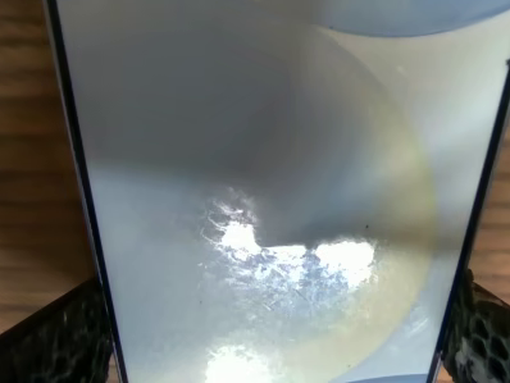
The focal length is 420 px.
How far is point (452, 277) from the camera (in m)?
0.085
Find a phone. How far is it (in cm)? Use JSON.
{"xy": [291, 54], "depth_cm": 6.6}
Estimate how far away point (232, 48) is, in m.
0.066
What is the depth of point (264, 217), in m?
0.078
